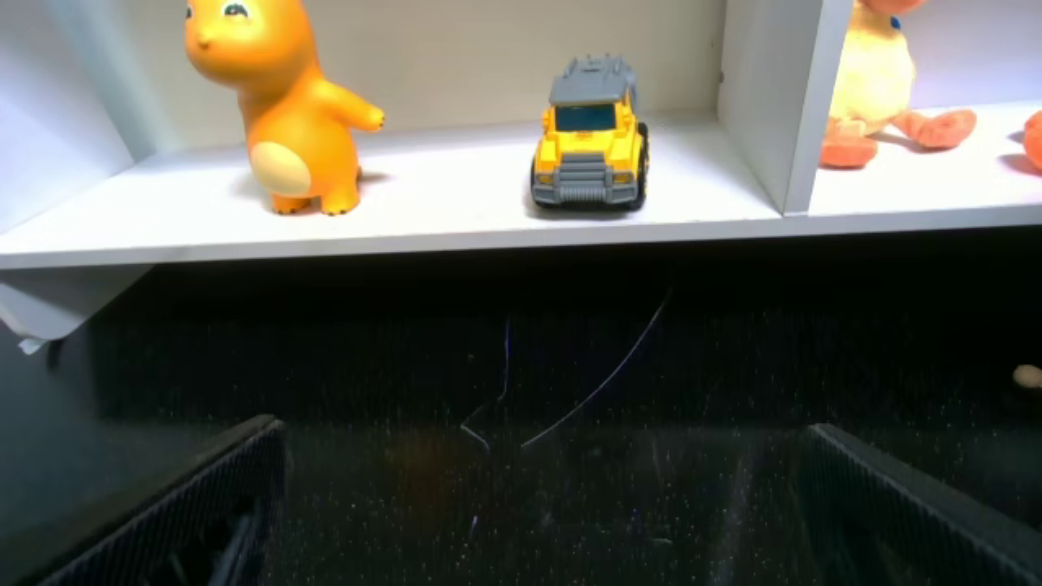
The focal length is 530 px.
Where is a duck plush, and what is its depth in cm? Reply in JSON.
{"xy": [876, 67], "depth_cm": 30.1}
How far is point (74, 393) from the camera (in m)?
0.38
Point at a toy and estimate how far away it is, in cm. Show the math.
Position in the image: (591, 153)
Opposite edges: (543, 131), (646, 133)
Apparent span = √((646 − 543)² + (133 − 131)²) = 103 px
Actual span ≈ 6.1 cm
Depth = focal length × actual span / apparent span = 530 × 6.1 / 103 = 31.4 cm
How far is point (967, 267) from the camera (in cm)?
38.9
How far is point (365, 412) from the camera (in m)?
0.33
